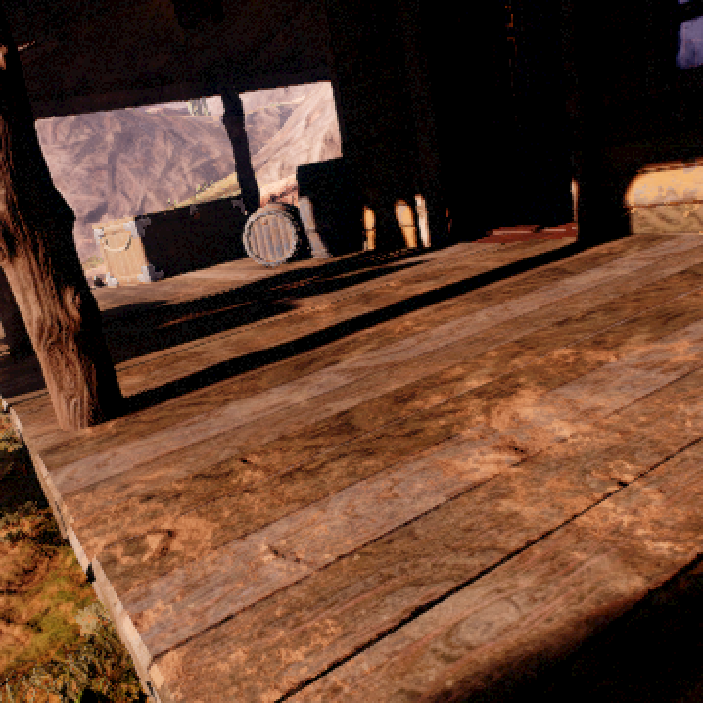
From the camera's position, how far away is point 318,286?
16.5ft

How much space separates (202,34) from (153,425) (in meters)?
7.35

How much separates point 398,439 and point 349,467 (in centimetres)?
20

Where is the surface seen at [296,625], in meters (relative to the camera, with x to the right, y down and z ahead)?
(-0.11, 0.52, 1.15)

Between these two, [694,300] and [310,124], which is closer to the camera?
[694,300]

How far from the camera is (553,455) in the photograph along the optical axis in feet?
5.42

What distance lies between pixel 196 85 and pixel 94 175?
30.8 meters

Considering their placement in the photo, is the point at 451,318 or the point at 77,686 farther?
the point at 451,318

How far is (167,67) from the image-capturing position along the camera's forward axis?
8973 millimetres

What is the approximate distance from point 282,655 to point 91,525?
86 cm

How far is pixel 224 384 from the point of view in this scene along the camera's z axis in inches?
110

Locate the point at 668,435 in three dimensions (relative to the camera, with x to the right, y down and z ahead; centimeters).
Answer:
(79, 22, 165)

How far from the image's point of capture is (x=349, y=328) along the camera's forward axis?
3420mm

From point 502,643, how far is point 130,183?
4015 centimetres

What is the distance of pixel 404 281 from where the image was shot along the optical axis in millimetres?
4494

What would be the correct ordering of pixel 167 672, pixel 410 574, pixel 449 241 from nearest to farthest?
pixel 167 672, pixel 410 574, pixel 449 241

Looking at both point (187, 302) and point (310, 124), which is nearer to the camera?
point (187, 302)

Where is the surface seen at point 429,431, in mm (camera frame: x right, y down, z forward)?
(230, 246, 1921)

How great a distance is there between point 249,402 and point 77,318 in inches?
30.6

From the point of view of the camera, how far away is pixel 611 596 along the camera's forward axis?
1107 millimetres

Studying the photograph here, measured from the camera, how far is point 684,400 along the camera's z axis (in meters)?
1.84

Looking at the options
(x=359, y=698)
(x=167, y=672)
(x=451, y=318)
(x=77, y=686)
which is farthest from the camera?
(x=451, y=318)

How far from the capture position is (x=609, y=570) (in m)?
1.17
